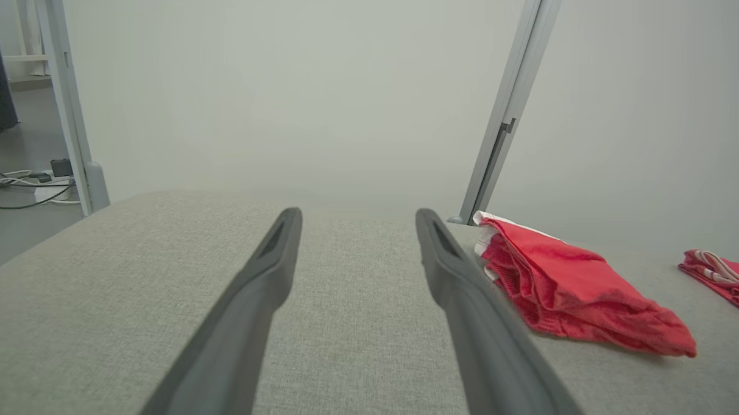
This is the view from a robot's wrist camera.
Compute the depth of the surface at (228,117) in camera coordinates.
about 0.693 m

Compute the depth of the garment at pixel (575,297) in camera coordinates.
about 0.246 m

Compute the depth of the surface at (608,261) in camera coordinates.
about 0.425 m

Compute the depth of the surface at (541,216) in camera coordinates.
about 0.765 m

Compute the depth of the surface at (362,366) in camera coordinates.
about 0.223 m

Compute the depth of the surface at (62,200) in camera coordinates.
about 1.015 m

